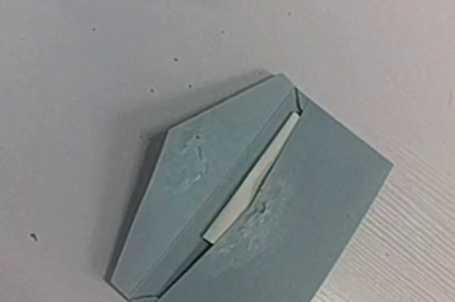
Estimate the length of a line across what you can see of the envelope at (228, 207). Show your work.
Real size ≈ 16.4 cm
Edge pixels: (154, 156), (328, 275)
Size in the image = √((328 - 154)² + (275 - 156)²) = 211 px
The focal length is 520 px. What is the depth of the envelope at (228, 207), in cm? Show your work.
Depth = focal length · real size / size in the image = 520 · 16.4 / 211 = 40.4 cm
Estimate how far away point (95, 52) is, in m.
0.421
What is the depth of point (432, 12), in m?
0.506
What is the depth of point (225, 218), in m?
0.382
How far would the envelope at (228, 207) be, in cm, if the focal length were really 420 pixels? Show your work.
Depth = focal length · real size / size in the image = 420 · 16.4 / 211 = 32.6 cm
